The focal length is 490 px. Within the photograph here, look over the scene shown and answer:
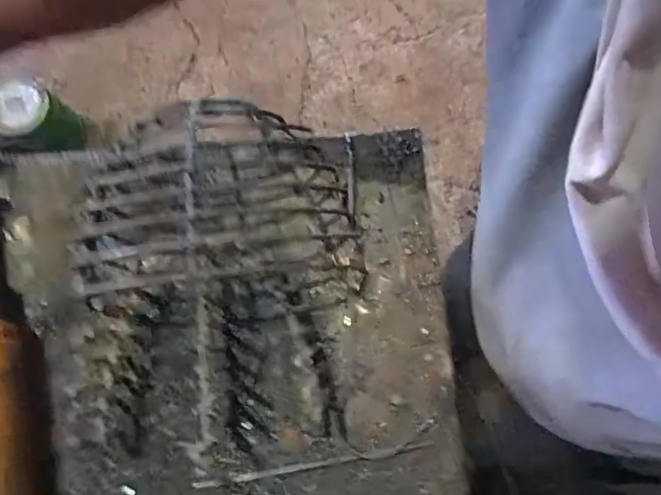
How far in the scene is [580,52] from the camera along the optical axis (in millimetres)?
202

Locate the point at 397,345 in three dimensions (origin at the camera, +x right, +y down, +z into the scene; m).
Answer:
(0.060, 0.088, 0.432)

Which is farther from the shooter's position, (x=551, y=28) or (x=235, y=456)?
(x=235, y=456)

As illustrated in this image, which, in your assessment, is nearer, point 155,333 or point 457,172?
point 155,333

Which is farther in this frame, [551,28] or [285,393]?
[285,393]

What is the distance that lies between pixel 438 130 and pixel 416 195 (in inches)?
43.04

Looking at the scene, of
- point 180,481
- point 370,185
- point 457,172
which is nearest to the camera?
point 180,481

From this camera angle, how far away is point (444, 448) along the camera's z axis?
1.339 feet

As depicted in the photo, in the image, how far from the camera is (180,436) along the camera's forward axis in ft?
1.358

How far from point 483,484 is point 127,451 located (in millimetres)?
1172

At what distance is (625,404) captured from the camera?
0.992 ft

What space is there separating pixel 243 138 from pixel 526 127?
243 millimetres

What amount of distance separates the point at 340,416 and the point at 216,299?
0.149m

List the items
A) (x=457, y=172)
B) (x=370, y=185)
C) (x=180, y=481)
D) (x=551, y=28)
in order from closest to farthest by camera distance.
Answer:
(x=551, y=28) < (x=180, y=481) < (x=370, y=185) < (x=457, y=172)

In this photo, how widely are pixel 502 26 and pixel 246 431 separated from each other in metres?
0.353

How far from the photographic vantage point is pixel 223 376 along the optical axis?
42.5 centimetres

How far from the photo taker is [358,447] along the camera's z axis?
410 mm

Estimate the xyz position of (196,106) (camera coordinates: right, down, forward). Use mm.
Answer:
(-107, -113, 399)

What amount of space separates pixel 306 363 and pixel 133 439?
0.160 metres

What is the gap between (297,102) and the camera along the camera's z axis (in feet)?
5.002

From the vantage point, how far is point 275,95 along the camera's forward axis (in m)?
1.479

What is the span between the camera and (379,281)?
1.463 ft

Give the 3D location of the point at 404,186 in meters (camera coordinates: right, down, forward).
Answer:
(0.071, -0.058, 0.468)
